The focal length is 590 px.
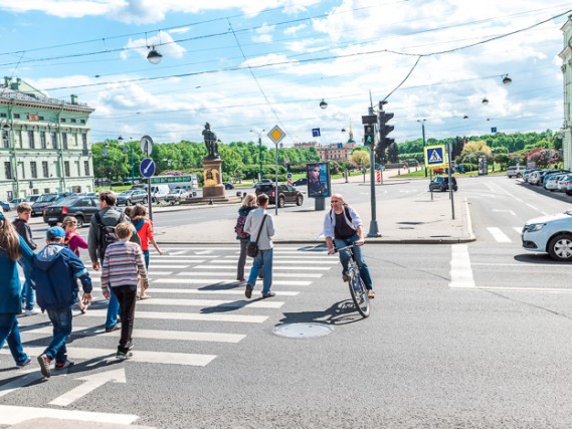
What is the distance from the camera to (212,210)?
1520 inches

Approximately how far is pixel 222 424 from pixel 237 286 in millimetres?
6162

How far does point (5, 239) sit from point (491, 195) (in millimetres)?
41438

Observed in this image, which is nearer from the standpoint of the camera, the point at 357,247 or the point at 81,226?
the point at 357,247

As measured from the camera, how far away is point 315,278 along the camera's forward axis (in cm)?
1146

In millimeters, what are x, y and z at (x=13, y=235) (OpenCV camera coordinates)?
(-2865, 222, 6199)

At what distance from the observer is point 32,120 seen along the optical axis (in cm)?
7108

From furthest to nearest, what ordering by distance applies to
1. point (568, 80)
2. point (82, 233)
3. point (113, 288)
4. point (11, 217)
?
1. point (568, 80)
2. point (11, 217)
3. point (82, 233)
4. point (113, 288)

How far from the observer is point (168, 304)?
31.6ft

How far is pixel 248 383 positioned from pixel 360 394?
1.13 m

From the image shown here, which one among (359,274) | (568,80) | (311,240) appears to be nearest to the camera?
(359,274)

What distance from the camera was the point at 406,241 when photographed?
55.0 ft

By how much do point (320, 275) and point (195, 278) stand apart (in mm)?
2541

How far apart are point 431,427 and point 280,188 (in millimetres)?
33939

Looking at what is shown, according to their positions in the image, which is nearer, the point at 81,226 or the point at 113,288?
the point at 113,288

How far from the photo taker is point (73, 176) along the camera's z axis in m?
78.8

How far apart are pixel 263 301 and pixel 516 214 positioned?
20.2m

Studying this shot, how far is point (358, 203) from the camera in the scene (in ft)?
131

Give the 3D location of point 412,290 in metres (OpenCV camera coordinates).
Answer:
(2.17, 1.31, 10.09)

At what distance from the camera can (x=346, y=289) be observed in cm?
1029

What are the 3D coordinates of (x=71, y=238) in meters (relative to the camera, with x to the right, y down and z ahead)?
(-3.43, 0.39, 9.45)

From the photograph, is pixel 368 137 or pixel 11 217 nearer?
pixel 368 137

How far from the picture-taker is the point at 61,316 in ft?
20.6
